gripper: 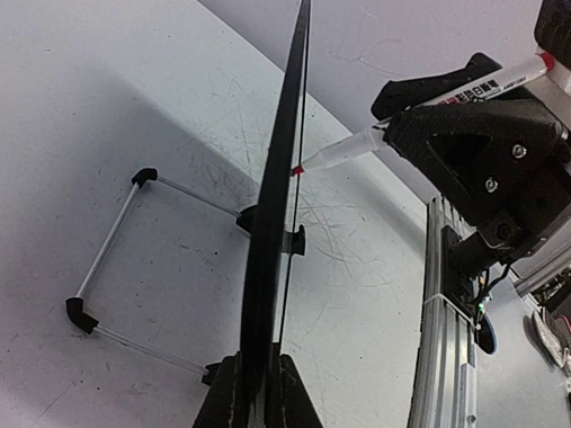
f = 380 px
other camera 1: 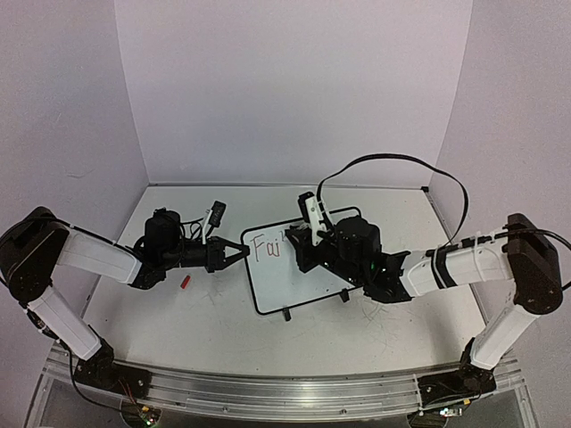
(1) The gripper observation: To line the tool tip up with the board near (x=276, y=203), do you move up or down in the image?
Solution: The answer is up.
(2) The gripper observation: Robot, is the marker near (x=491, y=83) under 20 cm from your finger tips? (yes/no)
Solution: yes
